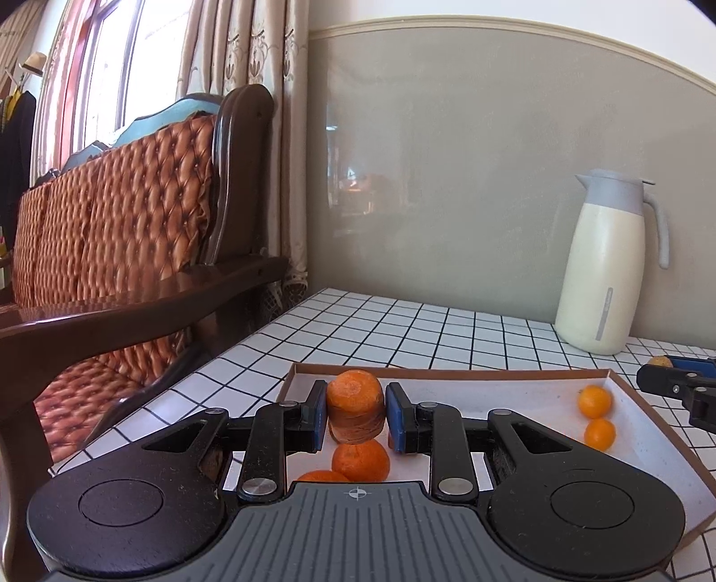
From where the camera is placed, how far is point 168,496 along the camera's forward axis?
5.1 centimetres

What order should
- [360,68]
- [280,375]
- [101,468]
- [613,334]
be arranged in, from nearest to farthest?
1. [101,468]
2. [280,375]
3. [613,334]
4. [360,68]

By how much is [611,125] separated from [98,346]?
830 mm

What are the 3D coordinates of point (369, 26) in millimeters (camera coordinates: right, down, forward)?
(25, -570, 498)

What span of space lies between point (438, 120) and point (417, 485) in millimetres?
617

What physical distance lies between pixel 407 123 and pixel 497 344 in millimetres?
420

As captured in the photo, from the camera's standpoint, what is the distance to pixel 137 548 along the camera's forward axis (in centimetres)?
3.6

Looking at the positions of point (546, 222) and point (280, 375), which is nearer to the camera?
point (280, 375)

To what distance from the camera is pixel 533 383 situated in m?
0.288

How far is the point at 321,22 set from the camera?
1.744 ft

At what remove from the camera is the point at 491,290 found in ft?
1.927

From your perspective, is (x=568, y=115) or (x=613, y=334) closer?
(x=613, y=334)

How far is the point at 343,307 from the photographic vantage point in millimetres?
570

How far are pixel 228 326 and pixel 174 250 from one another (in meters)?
0.169

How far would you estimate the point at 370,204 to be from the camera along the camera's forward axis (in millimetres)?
625

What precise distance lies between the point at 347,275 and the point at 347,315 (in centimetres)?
17.0

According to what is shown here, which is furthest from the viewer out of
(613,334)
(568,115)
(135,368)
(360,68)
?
(135,368)

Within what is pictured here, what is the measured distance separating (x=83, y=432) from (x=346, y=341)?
460 millimetres

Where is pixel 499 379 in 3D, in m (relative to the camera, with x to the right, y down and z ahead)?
(0.133, 0.066, 0.288)

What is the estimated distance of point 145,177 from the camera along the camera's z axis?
55.5cm

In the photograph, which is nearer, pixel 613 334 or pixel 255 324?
pixel 613 334

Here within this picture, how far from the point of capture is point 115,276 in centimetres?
58.6

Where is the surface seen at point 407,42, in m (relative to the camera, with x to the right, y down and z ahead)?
(0.096, -0.514, 0.490)
